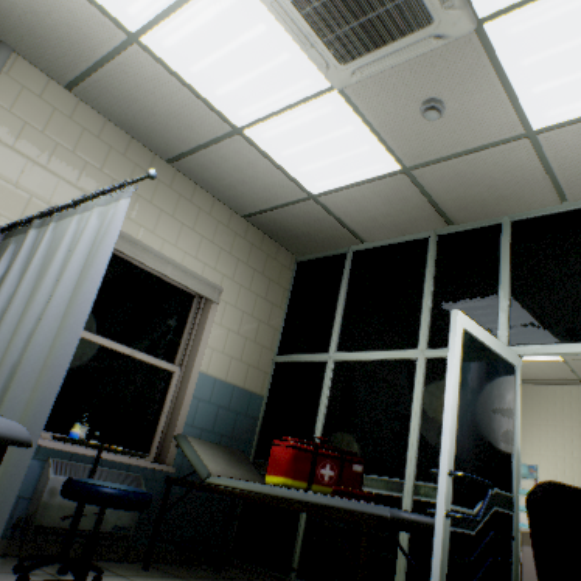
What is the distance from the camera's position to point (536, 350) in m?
3.68

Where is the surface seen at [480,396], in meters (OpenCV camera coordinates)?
(1.29, 0.71, 3.29)

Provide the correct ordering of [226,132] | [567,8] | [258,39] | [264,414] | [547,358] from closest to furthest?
[567,8], [258,39], [226,132], [264,414], [547,358]

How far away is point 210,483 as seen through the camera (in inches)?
148

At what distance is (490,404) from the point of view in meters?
3.36

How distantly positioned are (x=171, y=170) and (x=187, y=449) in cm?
254

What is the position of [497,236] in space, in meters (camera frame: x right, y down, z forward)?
(1.86, -0.48, 4.33)

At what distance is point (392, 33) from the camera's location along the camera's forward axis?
2851 millimetres

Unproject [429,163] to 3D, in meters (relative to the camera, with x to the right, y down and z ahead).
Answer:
(1.14, -1.03, 3.95)

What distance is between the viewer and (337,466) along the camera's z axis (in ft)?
12.0

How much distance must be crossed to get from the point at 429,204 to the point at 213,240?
2150 mm

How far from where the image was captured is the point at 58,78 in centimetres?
397

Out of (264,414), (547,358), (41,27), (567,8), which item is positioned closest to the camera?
(567,8)

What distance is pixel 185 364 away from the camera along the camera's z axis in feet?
15.7

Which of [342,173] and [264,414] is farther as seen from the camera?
[264,414]

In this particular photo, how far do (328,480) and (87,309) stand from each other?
7.32 feet

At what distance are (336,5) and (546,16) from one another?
1.16 m

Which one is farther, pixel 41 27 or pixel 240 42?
pixel 41 27

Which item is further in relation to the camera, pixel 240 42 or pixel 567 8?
pixel 240 42

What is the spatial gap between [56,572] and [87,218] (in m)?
2.27

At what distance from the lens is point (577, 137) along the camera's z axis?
3.34 meters

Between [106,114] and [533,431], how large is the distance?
8.10 meters

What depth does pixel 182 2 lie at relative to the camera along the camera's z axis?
10.1 ft
